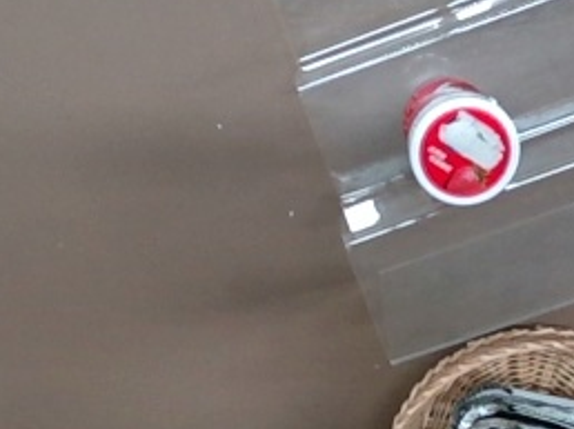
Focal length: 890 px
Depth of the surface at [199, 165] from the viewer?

Somewhere near 601 millimetres.

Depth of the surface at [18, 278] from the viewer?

It's roughly 631 millimetres from the lens.

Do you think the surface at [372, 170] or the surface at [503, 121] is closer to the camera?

The surface at [503, 121] sits closer.

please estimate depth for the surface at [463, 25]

It's about 555 millimetres away.

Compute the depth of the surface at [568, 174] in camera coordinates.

Approximately 575 millimetres.

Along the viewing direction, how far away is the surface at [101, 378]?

About 647 millimetres from the camera.

